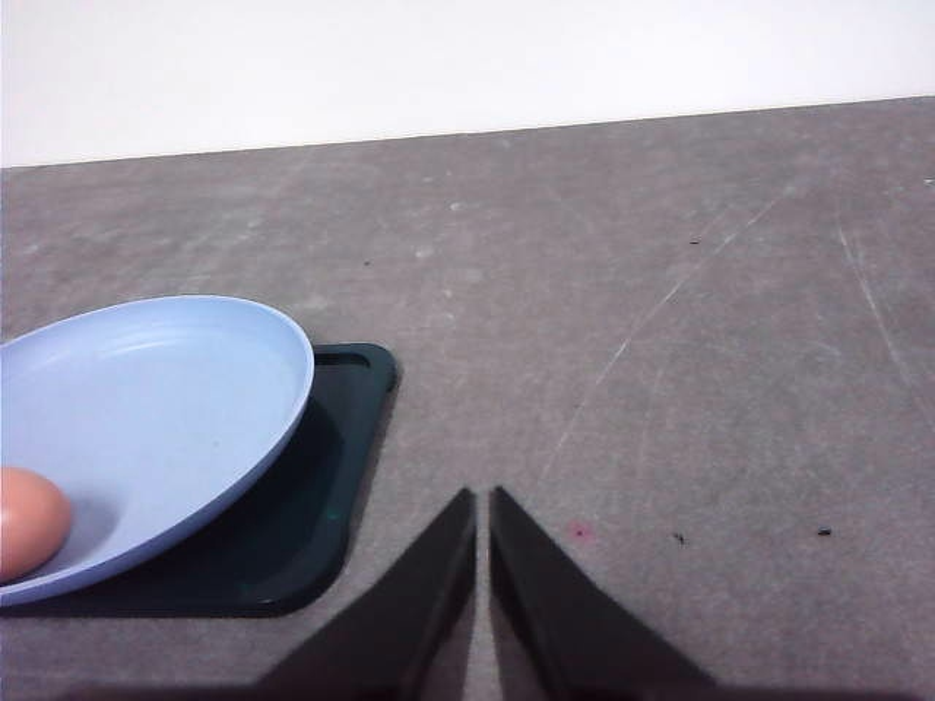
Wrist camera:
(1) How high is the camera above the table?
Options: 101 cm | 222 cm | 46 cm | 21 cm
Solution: 21 cm
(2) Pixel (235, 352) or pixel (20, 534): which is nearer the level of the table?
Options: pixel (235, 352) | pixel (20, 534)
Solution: pixel (235, 352)
